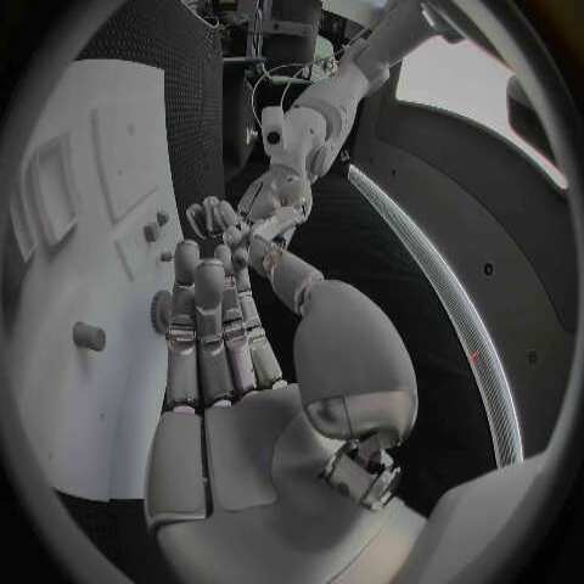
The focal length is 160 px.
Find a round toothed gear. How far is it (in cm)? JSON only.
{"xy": [161, 304], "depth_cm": 22.6}
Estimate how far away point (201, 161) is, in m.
0.371
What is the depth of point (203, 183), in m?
0.417
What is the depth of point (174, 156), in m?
0.238
